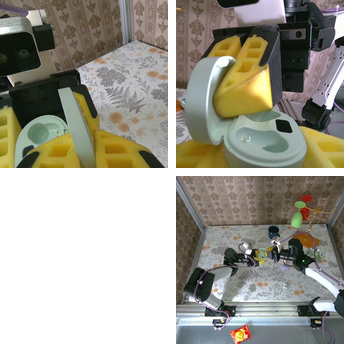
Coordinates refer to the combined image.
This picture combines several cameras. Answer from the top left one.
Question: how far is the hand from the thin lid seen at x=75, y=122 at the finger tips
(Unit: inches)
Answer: The gap is 1.2 inches.

